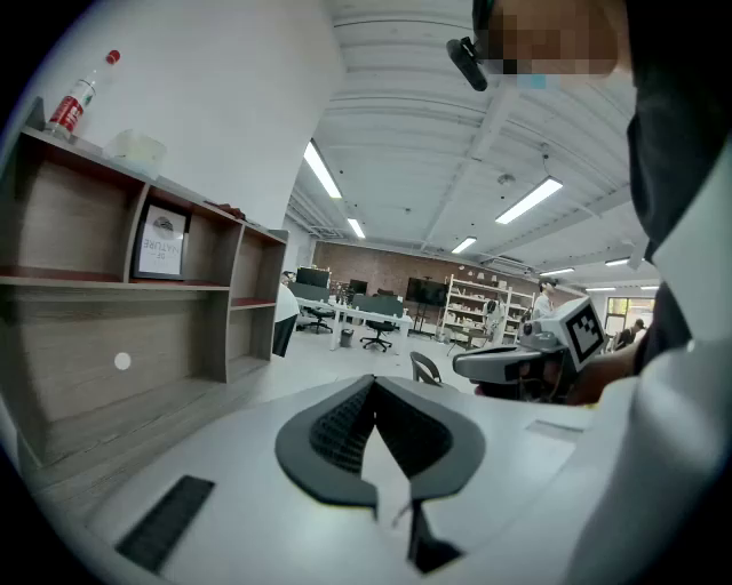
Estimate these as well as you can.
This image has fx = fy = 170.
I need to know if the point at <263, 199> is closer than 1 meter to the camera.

yes

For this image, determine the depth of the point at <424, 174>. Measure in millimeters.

That's 2178 millimeters.

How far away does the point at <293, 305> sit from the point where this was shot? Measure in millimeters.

The camera is 1390 millimeters from the point at <293, 305>.

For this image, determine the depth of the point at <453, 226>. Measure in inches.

Roughly 137.6 inches from the viewpoint.

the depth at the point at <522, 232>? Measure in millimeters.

Estimated at 2754 millimeters.

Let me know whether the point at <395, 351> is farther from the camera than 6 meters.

no

